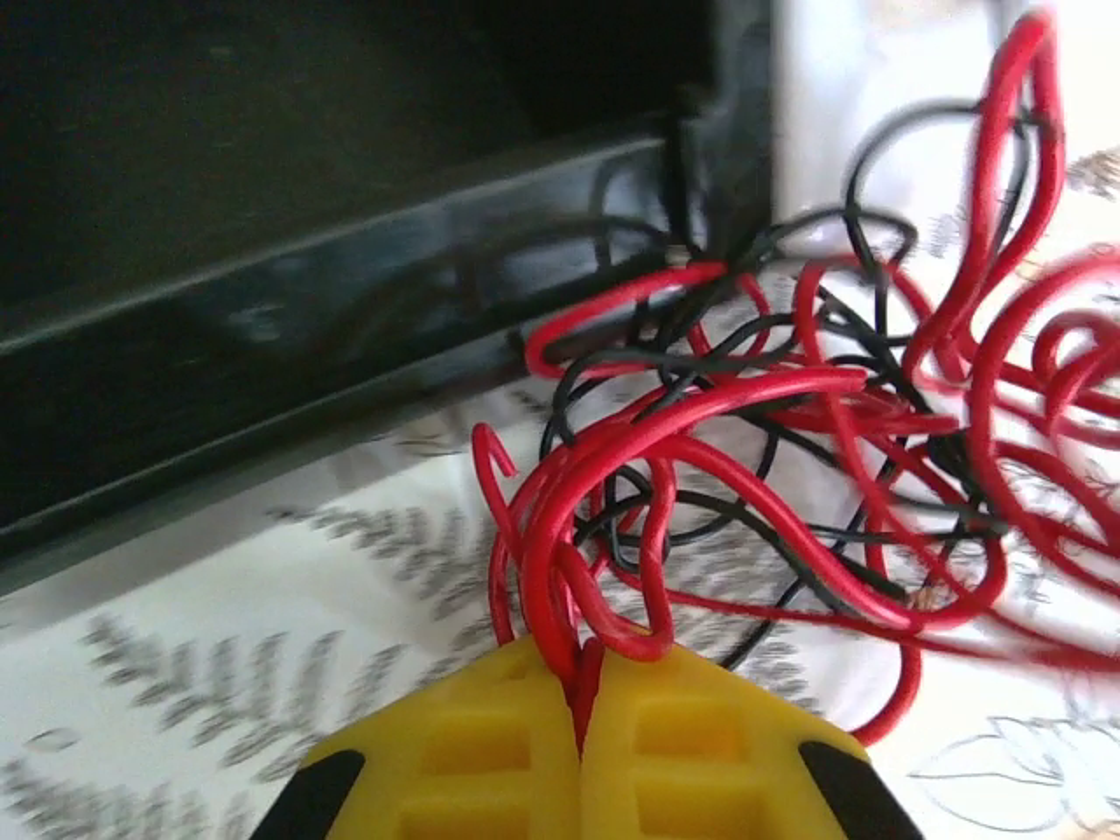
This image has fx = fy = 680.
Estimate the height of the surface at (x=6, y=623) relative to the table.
approx. 0 millimeters
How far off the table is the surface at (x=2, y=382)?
approx. 36 millimeters
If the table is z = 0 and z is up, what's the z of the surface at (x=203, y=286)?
approx. 38 millimeters
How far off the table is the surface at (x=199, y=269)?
approx. 39 millimeters
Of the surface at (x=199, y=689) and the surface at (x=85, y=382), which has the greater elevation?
the surface at (x=85, y=382)
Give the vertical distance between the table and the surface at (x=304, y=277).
approx. 36 millimeters
